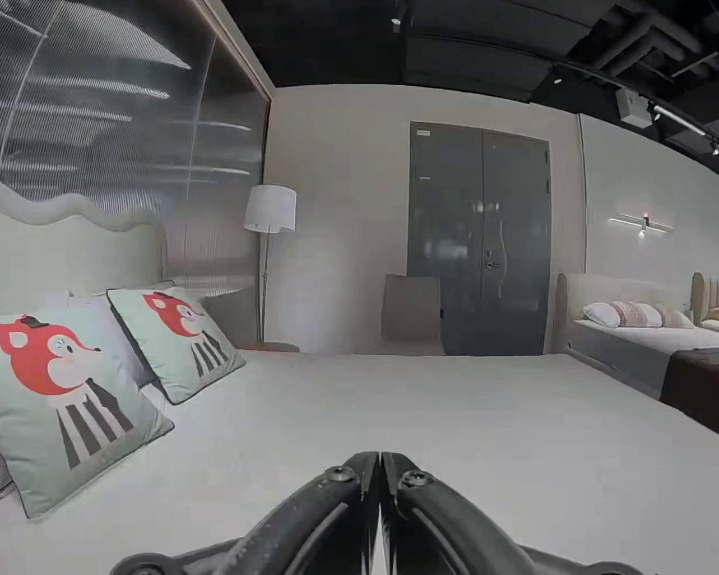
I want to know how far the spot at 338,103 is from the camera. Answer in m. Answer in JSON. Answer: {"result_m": 2.85}
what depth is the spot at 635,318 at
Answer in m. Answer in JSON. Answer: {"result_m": 2.16}
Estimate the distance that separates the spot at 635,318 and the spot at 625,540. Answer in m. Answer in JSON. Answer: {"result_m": 2.86}
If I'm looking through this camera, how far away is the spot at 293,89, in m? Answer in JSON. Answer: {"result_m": 2.87}
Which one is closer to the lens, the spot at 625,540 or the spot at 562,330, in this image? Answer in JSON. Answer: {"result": "spot at 625,540"}
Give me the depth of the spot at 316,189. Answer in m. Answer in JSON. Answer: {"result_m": 2.88}
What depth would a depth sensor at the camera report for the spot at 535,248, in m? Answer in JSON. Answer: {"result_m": 2.80}
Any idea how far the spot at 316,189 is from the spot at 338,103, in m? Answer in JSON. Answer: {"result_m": 0.92}
